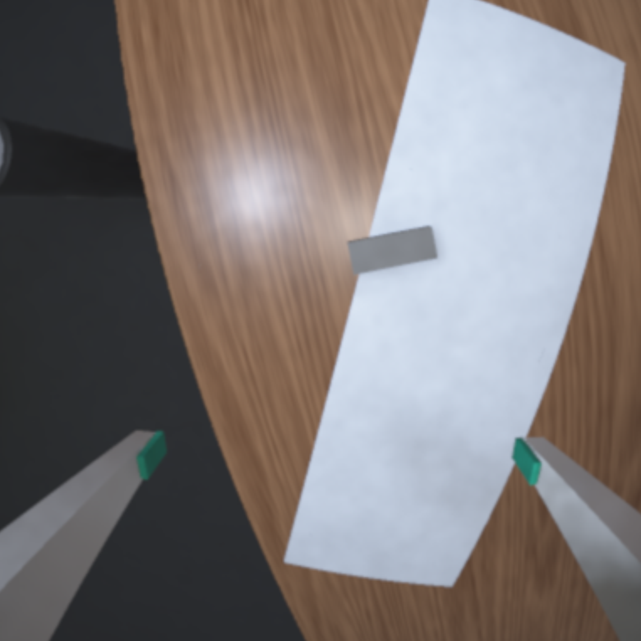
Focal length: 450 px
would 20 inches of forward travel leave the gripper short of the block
no
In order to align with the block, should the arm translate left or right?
right
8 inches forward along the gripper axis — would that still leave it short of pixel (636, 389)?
yes
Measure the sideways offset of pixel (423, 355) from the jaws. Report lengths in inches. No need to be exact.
right: 3 inches
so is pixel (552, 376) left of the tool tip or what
no
